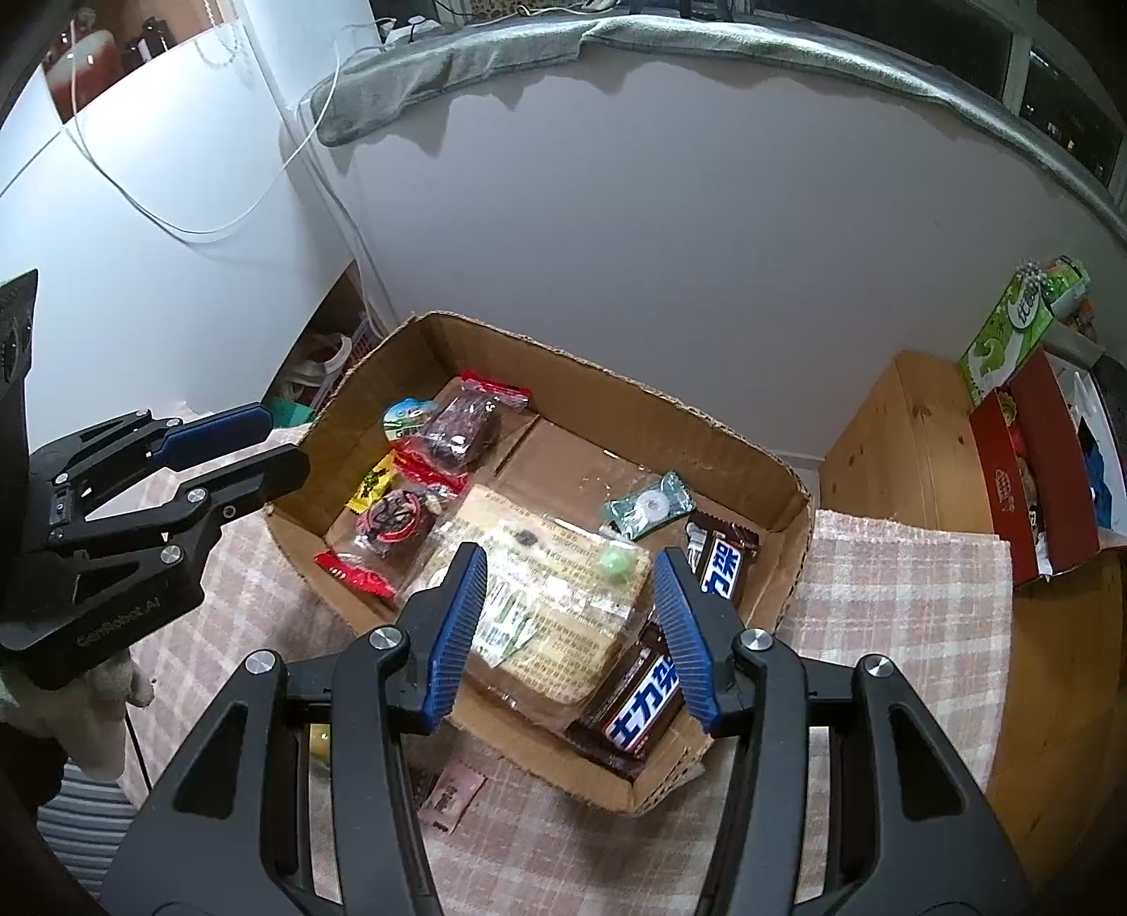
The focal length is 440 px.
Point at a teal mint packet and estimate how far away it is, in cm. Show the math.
Location: (648, 506)
Opposite edges: (613, 526), (688, 489)
Size in the image = sqrt((688 - 613)^2 + (526 - 489)^2) = 84 px
Actual size ≈ 4.6 cm
Distance from the camera = focal length * actual size / size in the image = 440 * 4.6 / 84 = 24.1 cm
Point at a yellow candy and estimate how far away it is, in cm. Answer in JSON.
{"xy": [372, 485], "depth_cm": 25.8}
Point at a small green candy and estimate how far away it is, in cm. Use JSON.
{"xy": [611, 562], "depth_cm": 19.1}
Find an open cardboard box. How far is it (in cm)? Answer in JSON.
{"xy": [790, 480], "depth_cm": 18.1}
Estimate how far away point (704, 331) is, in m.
0.666
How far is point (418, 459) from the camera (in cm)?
24.4
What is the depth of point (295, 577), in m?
0.248
